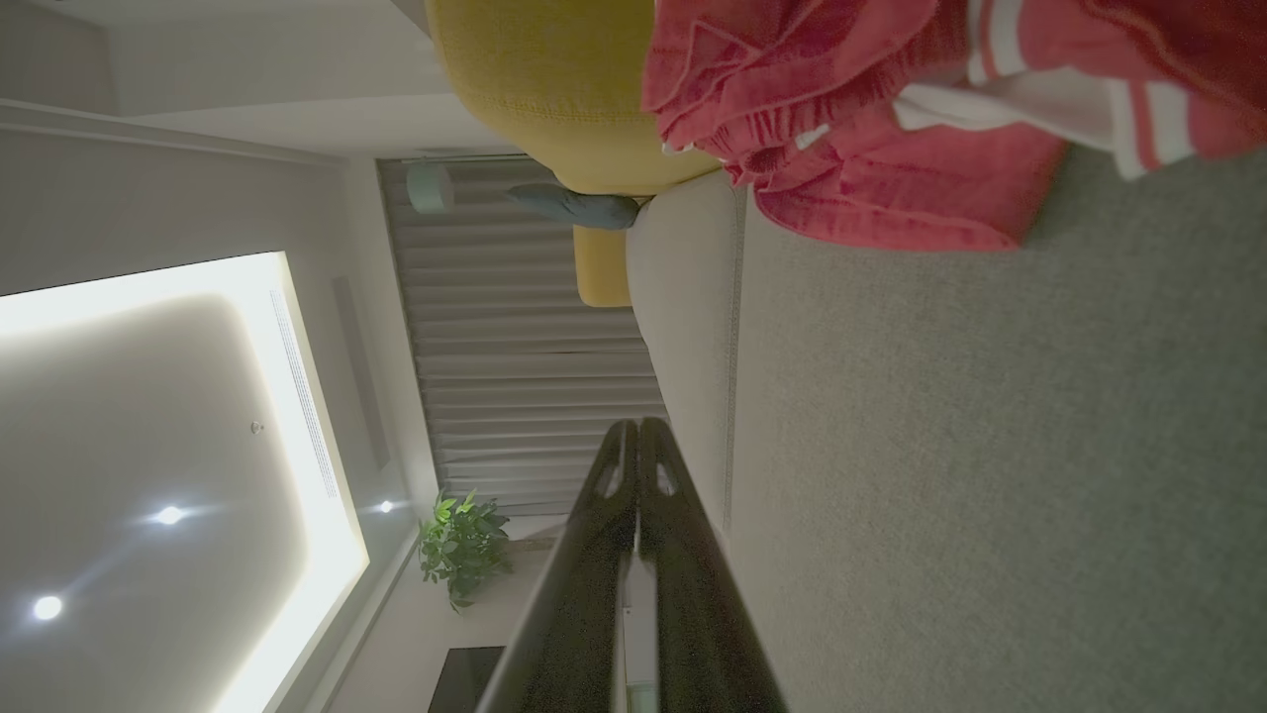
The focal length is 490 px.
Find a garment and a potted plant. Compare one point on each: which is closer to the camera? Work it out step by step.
Garment: pixel (891, 189), depth ≈ 16.1 cm
Potted plant: pixel (461, 550), depth ≈ 358.0 cm
Comparison: 16.1 < 358.0
Answer: garment
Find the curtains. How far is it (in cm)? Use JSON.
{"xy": [525, 347], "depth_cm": 400.4}
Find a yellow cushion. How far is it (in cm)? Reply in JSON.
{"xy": [554, 90], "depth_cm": 48.4}
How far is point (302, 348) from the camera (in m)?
2.93
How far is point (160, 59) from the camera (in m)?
1.54
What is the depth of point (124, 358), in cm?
184.2
